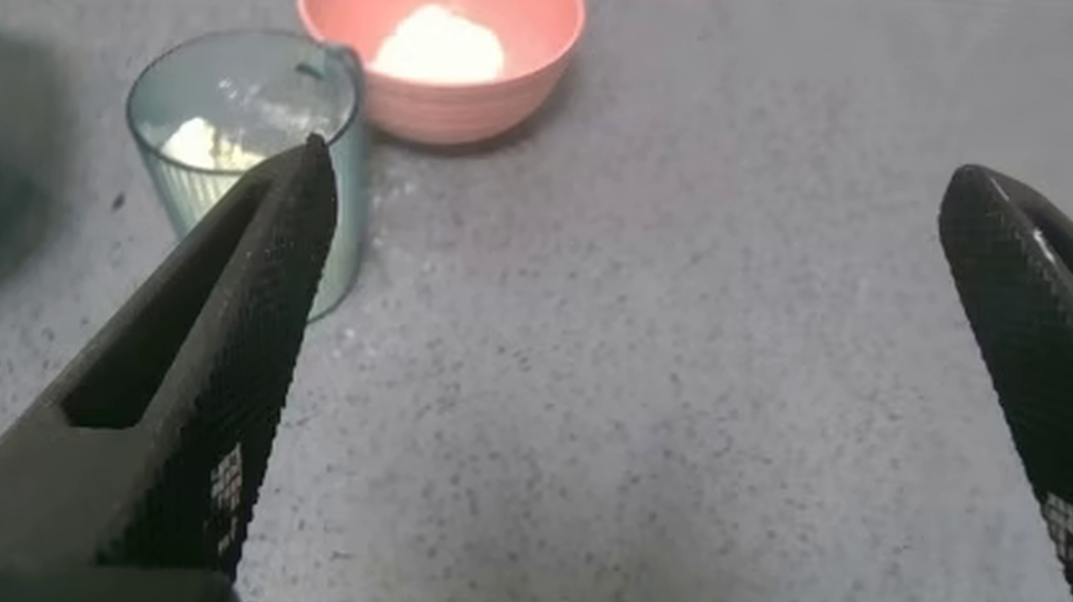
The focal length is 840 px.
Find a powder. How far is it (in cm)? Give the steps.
Position in the image: (438, 47)
Edges: (384, 43), (500, 43)
Apparent span = 500 − 384 = 116 px
Real span ≈ 6.7 cm
Depth = focal length × real span ÷ apparent span = 840 × 6.7 ÷ 116 = 48.5 cm
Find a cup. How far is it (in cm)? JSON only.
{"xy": [250, 91], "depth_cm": 35.2}
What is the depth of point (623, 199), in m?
0.455
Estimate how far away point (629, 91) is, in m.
0.520
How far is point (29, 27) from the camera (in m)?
0.487
